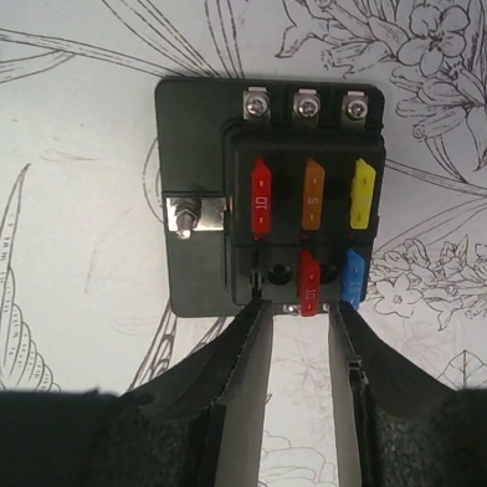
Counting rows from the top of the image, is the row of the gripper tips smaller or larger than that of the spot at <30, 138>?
larger
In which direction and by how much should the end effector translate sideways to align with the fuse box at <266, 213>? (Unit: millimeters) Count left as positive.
+6
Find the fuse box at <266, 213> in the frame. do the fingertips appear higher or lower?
lower
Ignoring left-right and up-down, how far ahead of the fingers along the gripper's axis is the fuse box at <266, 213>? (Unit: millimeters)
20
